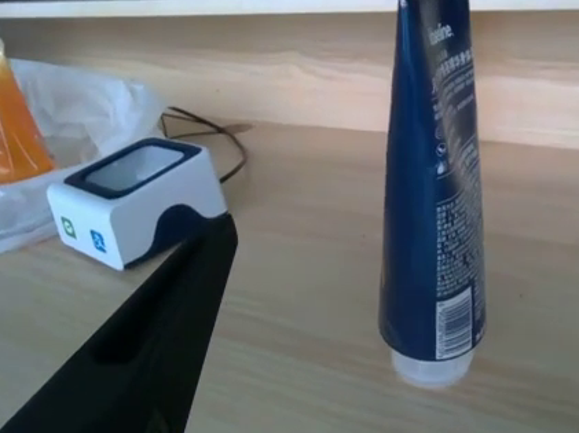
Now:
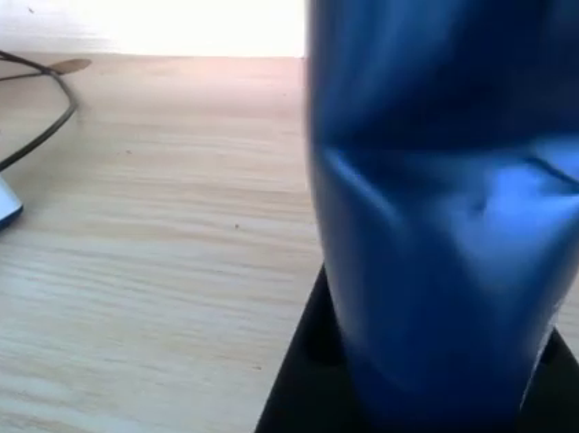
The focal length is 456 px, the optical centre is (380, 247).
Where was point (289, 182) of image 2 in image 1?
hidden
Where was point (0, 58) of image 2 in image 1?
[193, 120]
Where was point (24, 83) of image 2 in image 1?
[208, 137]
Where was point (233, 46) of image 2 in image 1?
[354, 123]
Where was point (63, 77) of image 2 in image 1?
[236, 135]
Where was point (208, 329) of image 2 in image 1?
[344, 287]
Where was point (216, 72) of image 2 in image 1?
[341, 140]
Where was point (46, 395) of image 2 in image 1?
[251, 308]
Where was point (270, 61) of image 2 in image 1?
[381, 135]
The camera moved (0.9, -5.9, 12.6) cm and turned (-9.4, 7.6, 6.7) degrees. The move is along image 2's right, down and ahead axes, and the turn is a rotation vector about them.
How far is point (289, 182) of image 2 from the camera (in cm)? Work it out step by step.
Same point in image 1: hidden, so can't triangulate
Estimated depth ≈ 30.0 cm
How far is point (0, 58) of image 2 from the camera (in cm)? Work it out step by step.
Same point in image 1: (193, 120)
Lens distortion: small
With the camera's turn undone = (193, 120) rotated by (9.4, -7.6, -6.7) degrees = (83, 52)
Disparity in x = 83 - 0 = 83 px
Pixels from centre = 83 - 380 = -297 px
Depth = (focal length × move right - pixels from centre × move ahead) / disparity = (456 × 0.9 - (-297) × 12.6) / 83 = (410.4 - (-3742.2)) / 83 = 4152.6 / 83 = 50.0 cm
